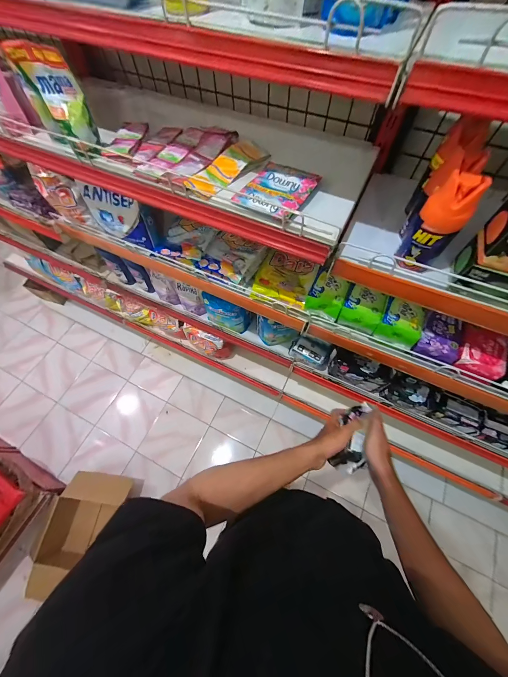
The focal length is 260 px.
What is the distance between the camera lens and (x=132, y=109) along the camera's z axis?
71.6 cm

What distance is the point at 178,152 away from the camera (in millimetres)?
538

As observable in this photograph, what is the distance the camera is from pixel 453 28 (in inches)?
13.70

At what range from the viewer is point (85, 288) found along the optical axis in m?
1.201

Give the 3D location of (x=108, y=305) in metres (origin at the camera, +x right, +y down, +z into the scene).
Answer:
(-0.685, -0.155, 1.206)

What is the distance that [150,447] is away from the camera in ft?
4.527

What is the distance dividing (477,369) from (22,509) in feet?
5.349

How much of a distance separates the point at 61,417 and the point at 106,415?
235 millimetres

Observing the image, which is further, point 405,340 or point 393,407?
point 393,407

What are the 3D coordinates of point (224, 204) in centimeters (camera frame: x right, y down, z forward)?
(-5.4, -25.0, 47.6)

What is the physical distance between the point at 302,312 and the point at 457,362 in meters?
0.346

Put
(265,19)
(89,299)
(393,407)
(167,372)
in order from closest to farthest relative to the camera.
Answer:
(265,19)
(393,407)
(89,299)
(167,372)

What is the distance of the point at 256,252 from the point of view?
2.243 ft

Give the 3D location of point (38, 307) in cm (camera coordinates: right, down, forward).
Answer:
(-138.5, -20.2, 164.4)

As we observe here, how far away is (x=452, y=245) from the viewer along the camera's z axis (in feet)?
2.344

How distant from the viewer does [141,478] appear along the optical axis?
4.247 ft

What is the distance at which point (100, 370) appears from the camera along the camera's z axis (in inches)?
61.15

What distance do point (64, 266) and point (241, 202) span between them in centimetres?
109.1

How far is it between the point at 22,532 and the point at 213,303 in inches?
51.00

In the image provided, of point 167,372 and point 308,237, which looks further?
point 167,372

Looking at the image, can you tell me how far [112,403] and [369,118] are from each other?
5.478 feet

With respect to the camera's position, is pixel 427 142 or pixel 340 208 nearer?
pixel 340 208

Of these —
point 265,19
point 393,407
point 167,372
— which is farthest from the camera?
point 167,372
